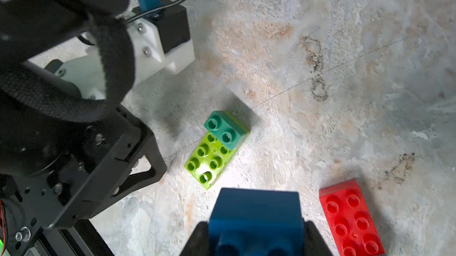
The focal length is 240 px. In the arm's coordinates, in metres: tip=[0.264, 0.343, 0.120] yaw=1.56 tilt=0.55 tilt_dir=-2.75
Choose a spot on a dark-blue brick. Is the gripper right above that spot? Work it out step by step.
Dark-blue brick: pixel (256, 216)
Spot straight below the gripper: (251, 234)
Error right in the picture ≈ 0.004 m
Error up in the picture ≈ 0.011 m
Picture right, in the arm's axes = (cos(yaw), sin(yaw)) = (cos(1.56), sin(1.56)) = (0.011, 1.000)
Picture up, in the arm's axes = (-sin(yaw), cos(yaw)) = (-1.000, 0.011)
Move = error right * picture right + error up * picture up = 0.004 * (0.011, 1.000) + 0.011 * (-1.000, 0.011) = (-0.011, 0.004) m
New position = tip + move = (0.264, 0.343) + (-0.011, 0.004) = (0.253, 0.347) m
Length of the move = sqrt((-0.011)^2 + 0.004^2) = 0.012 m
Lined up (within 0.02 m)? 0.012 < 0.02, so yes
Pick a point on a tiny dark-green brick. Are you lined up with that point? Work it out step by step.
Tiny dark-green brick: pixel (227, 129)
Spot straight below the gripper: (251, 234)
Error right in the picture ≈ -0.043 m
Error up in the picture ≈ 0.031 m
Picture right, in the arm's axes = (cos(yaw), sin(yaw)) = (cos(1.56), sin(1.56)) = (0.011, 1.000)
Picture up, in the arm's axes = (-sin(yaw), cos(yaw)) = (-1.000, 0.011)
Move = error right * picture right + error up * picture up = -0.043 * (0.011, 1.000) + 0.031 * (-1.000, 0.011) = (-0.031, -0.043) m
New position = tip + move = (0.264, 0.343) + (-0.031, -0.043) = (0.233, 0.300) m
Length of the move = sqrt((-0.031)^2 + (-0.043)^2) = 0.053 m
Lined up (within 0.02 m)? 0.053 >= 0.02, so no
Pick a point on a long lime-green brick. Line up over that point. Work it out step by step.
Long lime-green brick: pixel (208, 158)
Spot straight below the gripper: (251, 234)
Error right in the picture ≈ -0.066 m
Error up in the picture ≈ 0.004 m
Picture right, in the arm's axes = (cos(yaw), sin(yaw)) = (cos(1.56), sin(1.56)) = (0.011, 1.000)
Picture up, in the arm's axes = (-sin(yaw), cos(yaw)) = (-1.000, 0.011)
Move = error right * picture right + error up * picture up = -0.066 * (0.011, 1.000) + 0.004 * (-1.000, 0.011) = (-0.005, -0.066) m
New position = tip + move = (0.264, 0.343) + (-0.005, -0.066) = (0.259, 0.277) m
Length of the move = sqrt((-0.005)^2 + (-0.066)^2) = 0.066 m
Lined up before the move (within 0.02 m)? 0.066 >= 0.02, so no
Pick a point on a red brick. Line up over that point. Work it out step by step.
Red brick: pixel (352, 225)
Spot straight below the gripper: (251, 234)
Error right in the picture ≈ 0.054 m
Error up in the picture ≈ -0.035 m, ignoring height (the point only appears above the landing spot because of the viewpoint)
Picture right, in the arm's axes = (cos(yaw), sin(yaw)) = (cos(1.56), sin(1.56)) = (0.011, 1.000)
Picture up, in the arm's axes = (-sin(yaw), cos(yaw)) = (-1.000, 0.011)
Move = error right * picture right + error up * picture up = 0.054 * (0.011, 1.000) + (-0.035) * (-1.000, 0.011) = (0.036, 0.054) m
New position = tip + move = (0.264, 0.343) + (0.036, 0.054) = (0.300, 0.397) m
Length of the move = sqrt(0.036^2 + 0.054^2) = 0.065 m
Lined up before the move (within 0.02 m)? 0.065 >= 0.02, so no
